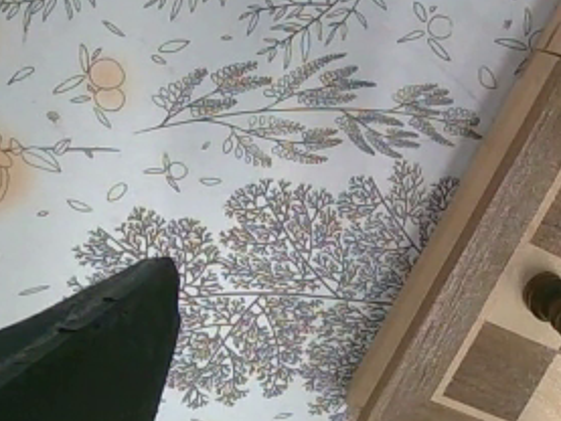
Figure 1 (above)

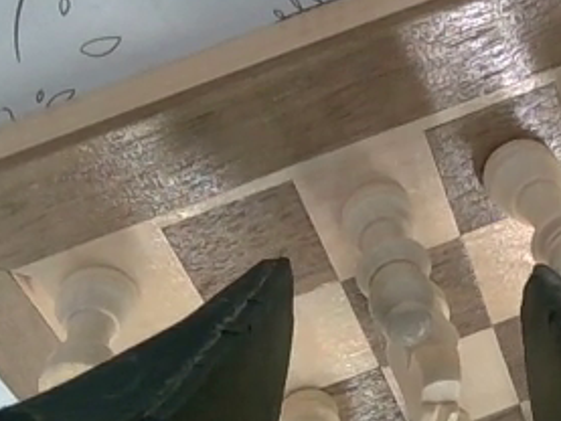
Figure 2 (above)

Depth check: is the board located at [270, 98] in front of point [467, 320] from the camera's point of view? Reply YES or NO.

YES

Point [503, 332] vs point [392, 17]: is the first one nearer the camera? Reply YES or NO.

NO

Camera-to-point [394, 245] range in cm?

~16 centimeters

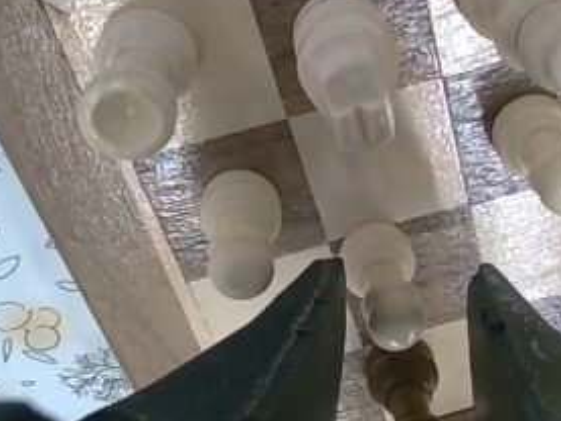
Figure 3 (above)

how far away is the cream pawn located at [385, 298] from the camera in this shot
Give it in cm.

~15 centimeters

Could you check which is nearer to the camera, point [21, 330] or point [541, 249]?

point [541, 249]

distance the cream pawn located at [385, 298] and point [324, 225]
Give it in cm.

~2 centimeters

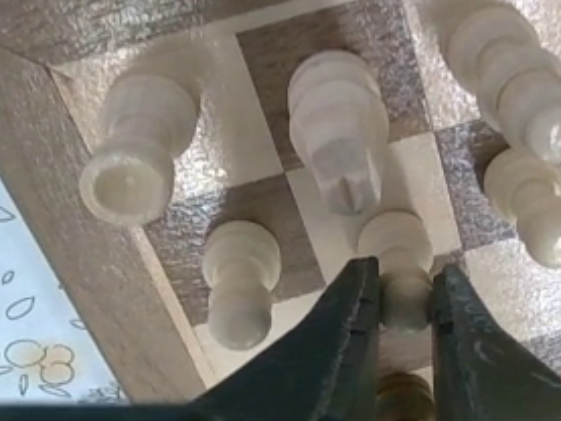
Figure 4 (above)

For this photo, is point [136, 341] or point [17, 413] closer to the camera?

point [17, 413]

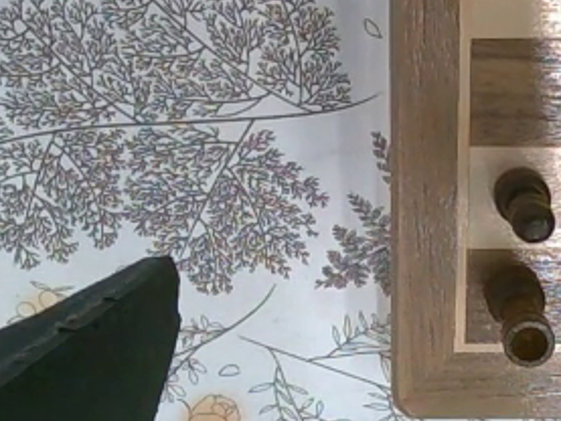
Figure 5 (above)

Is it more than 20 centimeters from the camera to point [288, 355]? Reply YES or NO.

YES

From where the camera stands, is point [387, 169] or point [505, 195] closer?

point [505, 195]

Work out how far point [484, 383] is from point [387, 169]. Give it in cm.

~7 centimeters

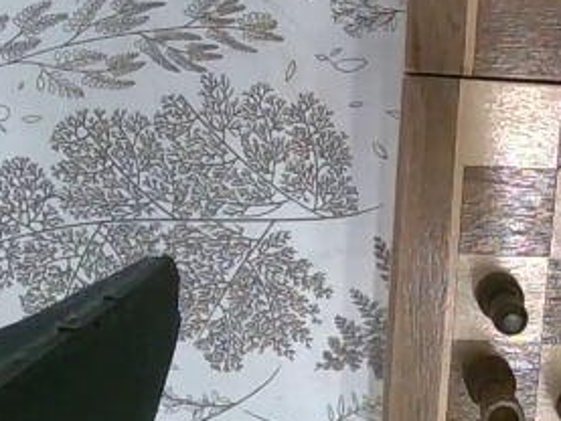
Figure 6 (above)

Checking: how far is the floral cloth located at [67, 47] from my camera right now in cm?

~29 centimeters

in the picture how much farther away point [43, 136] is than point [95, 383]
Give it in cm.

~17 centimeters

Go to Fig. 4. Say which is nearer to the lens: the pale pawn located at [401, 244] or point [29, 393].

the pale pawn located at [401, 244]

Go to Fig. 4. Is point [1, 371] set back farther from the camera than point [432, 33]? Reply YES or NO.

YES

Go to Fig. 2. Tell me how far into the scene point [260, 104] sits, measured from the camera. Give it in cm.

~16 centimeters

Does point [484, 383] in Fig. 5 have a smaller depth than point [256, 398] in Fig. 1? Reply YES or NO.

YES

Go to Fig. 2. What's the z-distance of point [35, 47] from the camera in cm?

~18 centimeters

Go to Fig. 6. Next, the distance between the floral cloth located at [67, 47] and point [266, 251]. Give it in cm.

~10 centimeters

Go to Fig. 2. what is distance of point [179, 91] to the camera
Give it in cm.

~17 centimeters

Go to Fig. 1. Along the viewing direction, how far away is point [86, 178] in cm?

~26 centimeters

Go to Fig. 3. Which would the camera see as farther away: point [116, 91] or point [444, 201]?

point [444, 201]

